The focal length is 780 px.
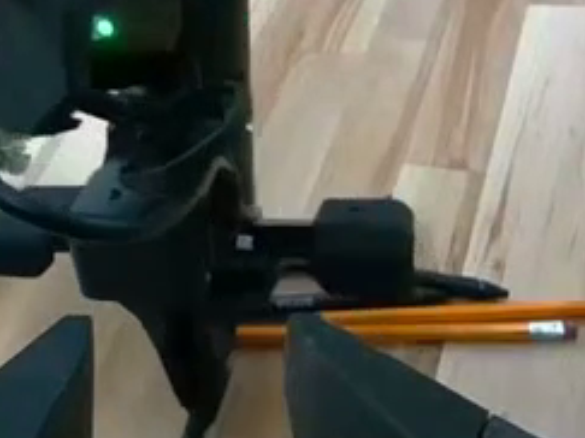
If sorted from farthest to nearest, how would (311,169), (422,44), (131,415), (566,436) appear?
(422,44) > (311,169) > (131,415) > (566,436)

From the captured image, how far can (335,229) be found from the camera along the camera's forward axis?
12.84 inches

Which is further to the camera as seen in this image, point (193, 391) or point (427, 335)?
point (427, 335)

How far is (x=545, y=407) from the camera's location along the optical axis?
35.9 cm

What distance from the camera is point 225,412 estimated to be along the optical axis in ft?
1.223

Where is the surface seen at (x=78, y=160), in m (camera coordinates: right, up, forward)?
(-0.141, 0.039, 0.497)

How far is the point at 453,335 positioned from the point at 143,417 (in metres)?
0.151

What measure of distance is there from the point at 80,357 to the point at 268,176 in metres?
0.380

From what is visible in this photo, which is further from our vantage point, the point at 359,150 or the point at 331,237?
the point at 359,150

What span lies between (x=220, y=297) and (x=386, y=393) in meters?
0.243

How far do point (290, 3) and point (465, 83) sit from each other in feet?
0.480

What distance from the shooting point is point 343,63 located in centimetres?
51.8

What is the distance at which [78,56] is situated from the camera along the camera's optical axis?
240mm

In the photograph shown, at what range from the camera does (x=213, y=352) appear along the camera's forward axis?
0.342 meters

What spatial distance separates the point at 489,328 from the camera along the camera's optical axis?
0.380 m

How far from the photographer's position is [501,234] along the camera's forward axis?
419 millimetres

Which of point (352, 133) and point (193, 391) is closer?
point (193, 391)

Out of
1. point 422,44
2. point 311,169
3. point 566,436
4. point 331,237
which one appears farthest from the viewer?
point 422,44

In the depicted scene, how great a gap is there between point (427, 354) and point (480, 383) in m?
0.026

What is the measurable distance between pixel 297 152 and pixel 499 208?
0.117 metres

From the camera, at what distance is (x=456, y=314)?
1.259 ft

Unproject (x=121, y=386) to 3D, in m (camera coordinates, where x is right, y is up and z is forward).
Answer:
(-0.087, -0.085, 0.387)

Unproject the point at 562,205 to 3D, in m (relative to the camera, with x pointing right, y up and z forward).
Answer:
(0.132, 0.007, 0.426)
